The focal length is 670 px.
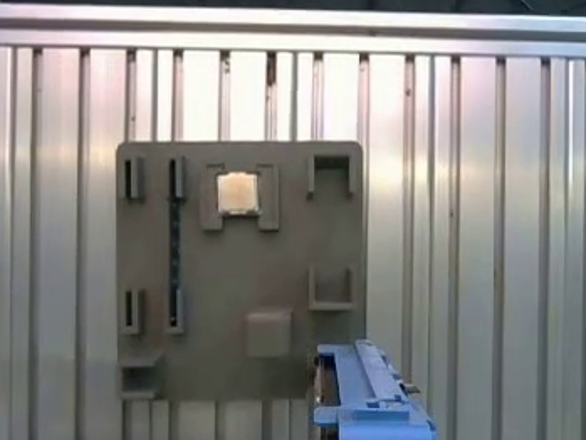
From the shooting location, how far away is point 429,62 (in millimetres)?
581

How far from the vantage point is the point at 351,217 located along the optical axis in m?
0.565

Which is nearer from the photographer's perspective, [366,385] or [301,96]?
[366,385]

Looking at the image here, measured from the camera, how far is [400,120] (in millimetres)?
578

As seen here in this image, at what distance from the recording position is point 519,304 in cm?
56.4

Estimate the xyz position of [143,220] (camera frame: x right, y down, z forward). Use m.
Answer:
(-0.125, 0.001, 0.569)

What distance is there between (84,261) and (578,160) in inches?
17.13

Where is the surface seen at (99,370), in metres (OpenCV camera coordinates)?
(-0.164, 0.128, 0.568)

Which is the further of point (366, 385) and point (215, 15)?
point (215, 15)

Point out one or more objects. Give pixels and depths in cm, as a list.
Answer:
- table (551,271): 56.6 cm
- disk (375,422): 12.5 cm
- chip (235,193): 55.5 cm
- grey tray (301,355): 56.2 cm

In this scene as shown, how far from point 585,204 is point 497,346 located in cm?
14.7

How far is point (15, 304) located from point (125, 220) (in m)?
0.118

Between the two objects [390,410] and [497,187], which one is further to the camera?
[497,187]

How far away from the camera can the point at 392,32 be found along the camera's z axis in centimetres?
58.5

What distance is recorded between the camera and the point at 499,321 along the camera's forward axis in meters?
0.564

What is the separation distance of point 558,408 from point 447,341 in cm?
11.5

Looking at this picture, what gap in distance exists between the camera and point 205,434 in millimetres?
564

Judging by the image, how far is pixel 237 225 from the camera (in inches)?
22.28
